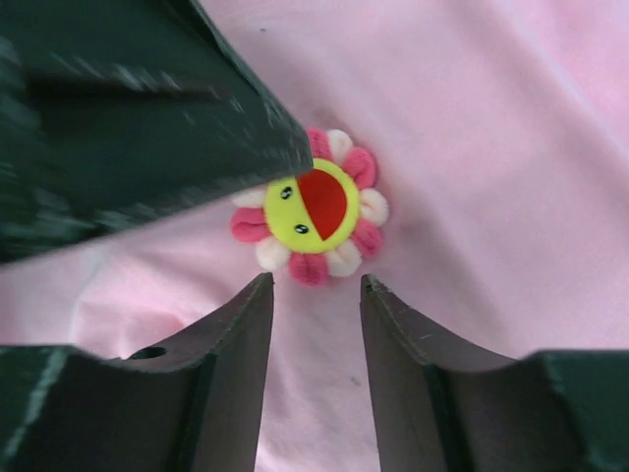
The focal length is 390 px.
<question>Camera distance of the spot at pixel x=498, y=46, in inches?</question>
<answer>About 6.8 in from the camera.</answer>
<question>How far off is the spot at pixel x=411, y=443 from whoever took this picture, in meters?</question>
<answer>It's 0.071 m away.</answer>
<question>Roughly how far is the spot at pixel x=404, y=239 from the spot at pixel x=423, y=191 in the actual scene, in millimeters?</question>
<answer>23 mm</answer>
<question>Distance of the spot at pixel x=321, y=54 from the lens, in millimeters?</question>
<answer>About 183 mm from the camera.</answer>
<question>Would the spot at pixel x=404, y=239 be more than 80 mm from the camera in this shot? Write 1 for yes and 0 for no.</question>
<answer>1</answer>
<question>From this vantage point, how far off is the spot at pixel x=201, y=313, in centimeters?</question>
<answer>Its depth is about 17.2 cm.</answer>
